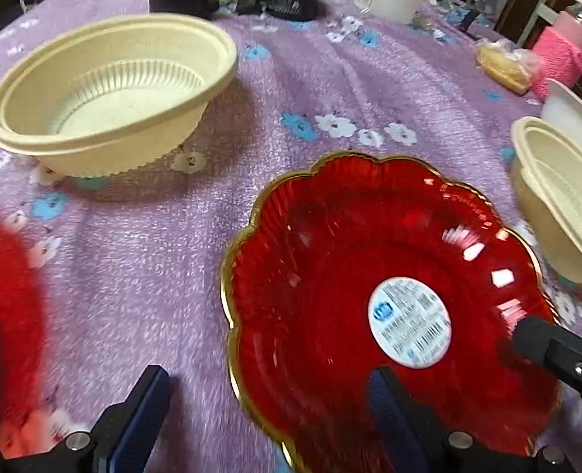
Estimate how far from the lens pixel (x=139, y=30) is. Somewhere near 7.5 in.
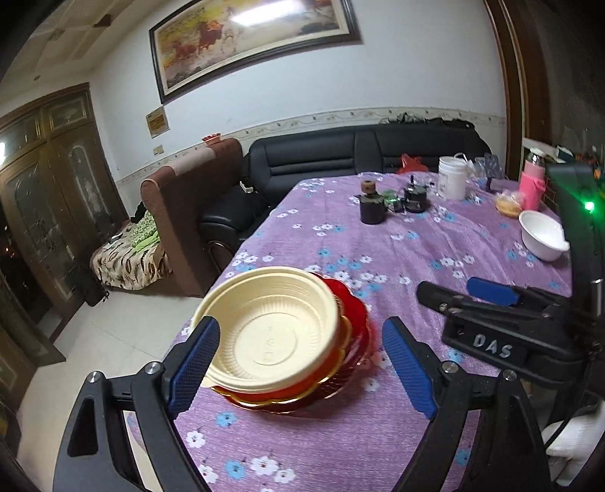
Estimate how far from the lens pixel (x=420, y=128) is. Somewhere near 50.4 in.
